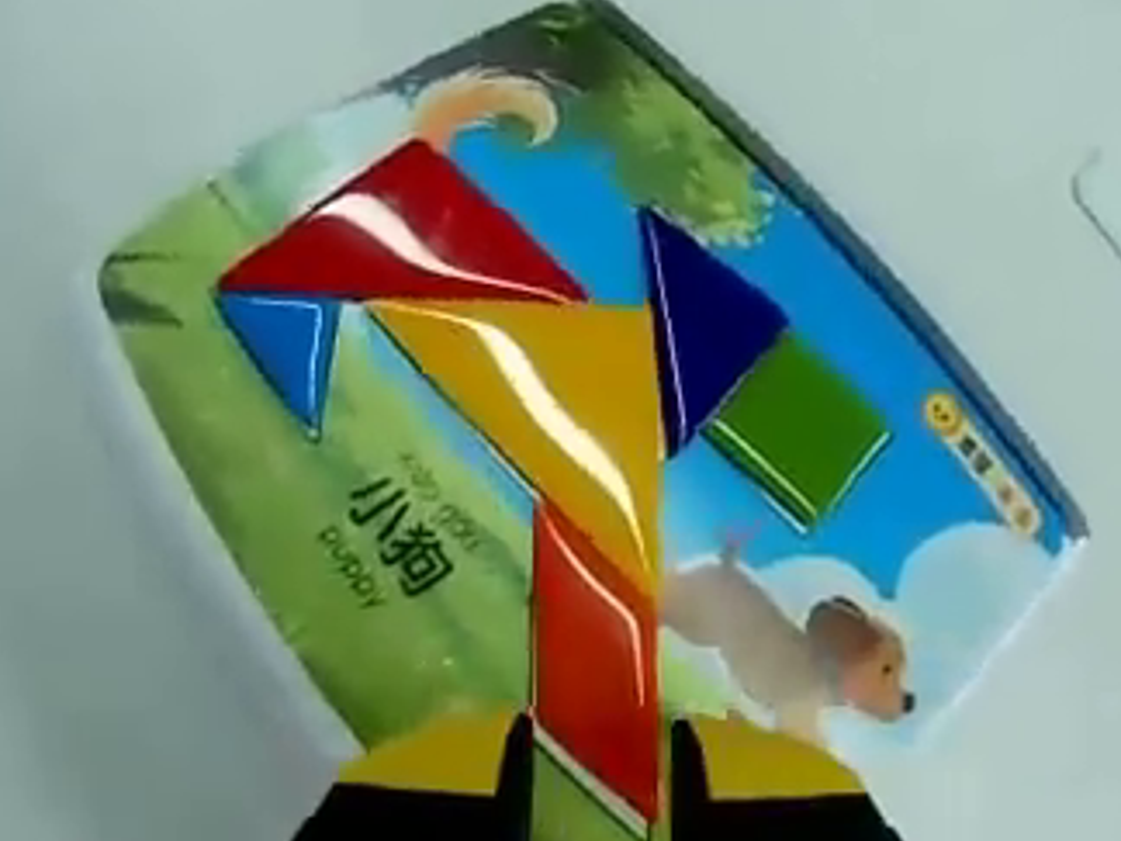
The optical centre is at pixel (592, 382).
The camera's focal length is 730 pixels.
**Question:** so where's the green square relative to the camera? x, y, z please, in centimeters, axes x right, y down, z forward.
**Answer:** (4.3, 1.0, 15.2)

